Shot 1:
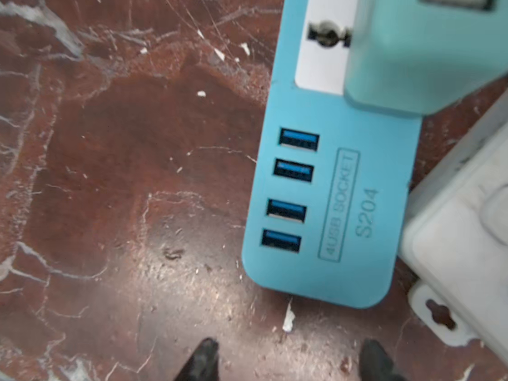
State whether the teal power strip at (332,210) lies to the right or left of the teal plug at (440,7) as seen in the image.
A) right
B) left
B)
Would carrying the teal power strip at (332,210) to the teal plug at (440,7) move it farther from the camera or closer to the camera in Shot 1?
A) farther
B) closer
B)
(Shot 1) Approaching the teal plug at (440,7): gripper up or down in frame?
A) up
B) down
A)
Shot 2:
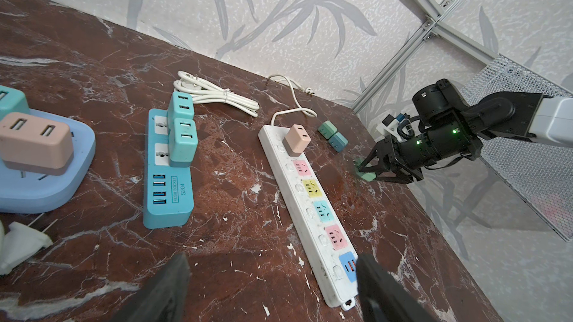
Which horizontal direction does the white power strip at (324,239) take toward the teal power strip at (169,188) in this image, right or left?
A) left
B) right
A)
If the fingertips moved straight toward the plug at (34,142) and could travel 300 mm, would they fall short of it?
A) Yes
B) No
B)
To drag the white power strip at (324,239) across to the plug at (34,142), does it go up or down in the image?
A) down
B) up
B)
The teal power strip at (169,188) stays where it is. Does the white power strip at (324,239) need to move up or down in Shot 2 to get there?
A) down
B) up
B)
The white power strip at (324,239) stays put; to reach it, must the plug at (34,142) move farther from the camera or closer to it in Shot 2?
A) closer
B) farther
B)
